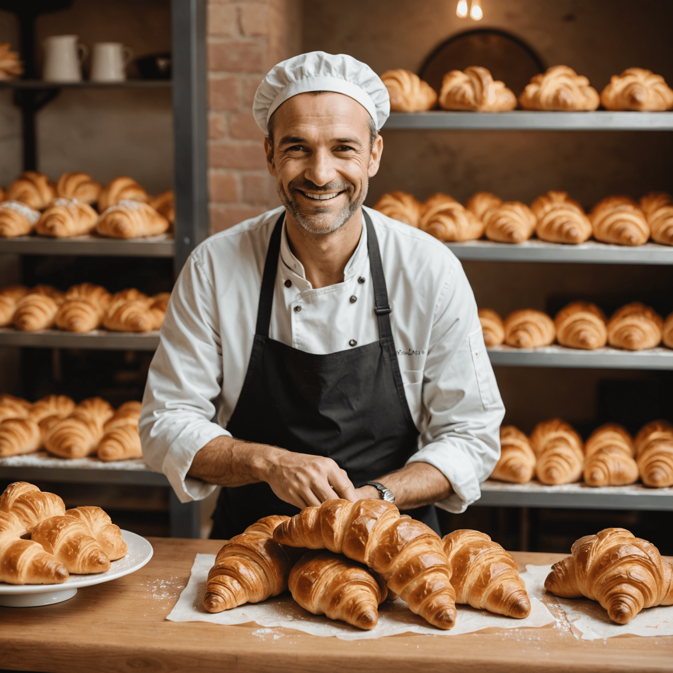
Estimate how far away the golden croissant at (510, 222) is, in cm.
269.3
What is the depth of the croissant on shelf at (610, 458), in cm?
264.8
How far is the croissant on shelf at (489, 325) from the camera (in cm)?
278.5
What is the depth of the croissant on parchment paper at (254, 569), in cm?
125.7
